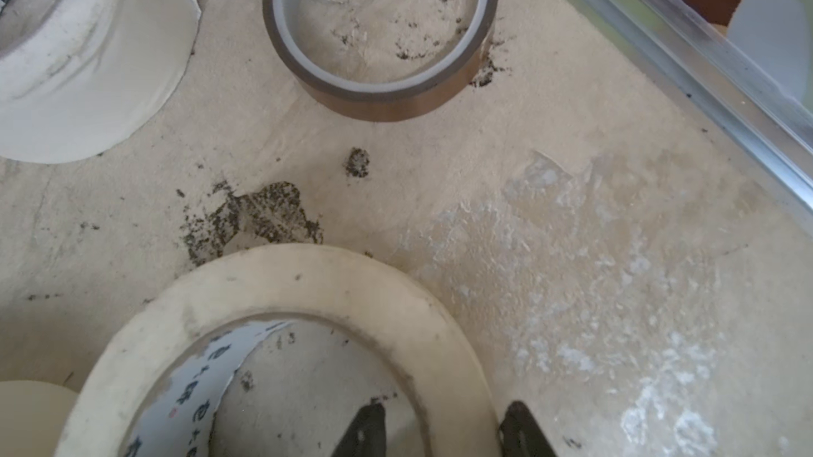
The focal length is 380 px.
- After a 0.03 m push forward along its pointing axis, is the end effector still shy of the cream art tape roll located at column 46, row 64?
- yes
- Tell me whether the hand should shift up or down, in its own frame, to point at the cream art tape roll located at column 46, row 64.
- up
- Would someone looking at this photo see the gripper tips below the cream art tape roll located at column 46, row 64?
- yes
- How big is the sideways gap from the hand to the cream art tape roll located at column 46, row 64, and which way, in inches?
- 5.1 in to the left
